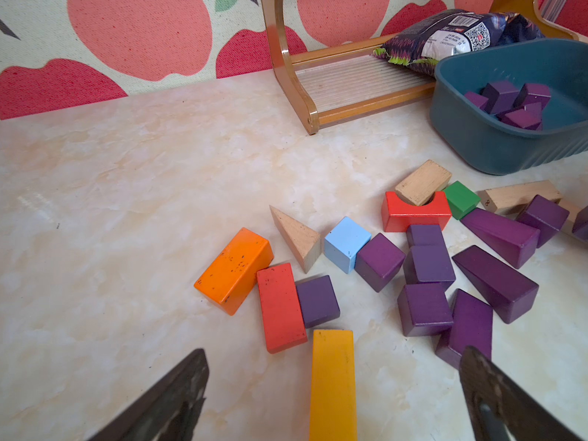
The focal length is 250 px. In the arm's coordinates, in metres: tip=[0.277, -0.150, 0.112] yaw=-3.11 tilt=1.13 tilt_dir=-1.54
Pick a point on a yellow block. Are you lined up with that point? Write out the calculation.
Yellow block: pixel (333, 400)
Spot straight below the gripper: (331, 385)
Gap right in the picture: about 0.002 m
Gap up in the picture: about -0.008 m
Picture right, in the arm's axes = (cos(yaw), sin(yaw)) = (cos(-3.11), sin(-3.11)) = (-1.000, -0.032)
Picture up, in the arm's axes = (-sin(yaw), cos(yaw)) = (0.032, -1.000)
Move = gap right * picture right + gap up * picture up = 0.002 * (-1.000, -0.032) + (-0.008) * (0.032, -1.000) = (-0.002, 0.008) m
New position = tip + move = (0.277, -0.150) + (-0.002, 0.008) = (0.275, -0.142) m
Length of the move = sqrt((-0.002)^2 + 0.008^2) = 0.008 m
Lined up (within 0.02 m)? 0.008 < 0.02, so yes
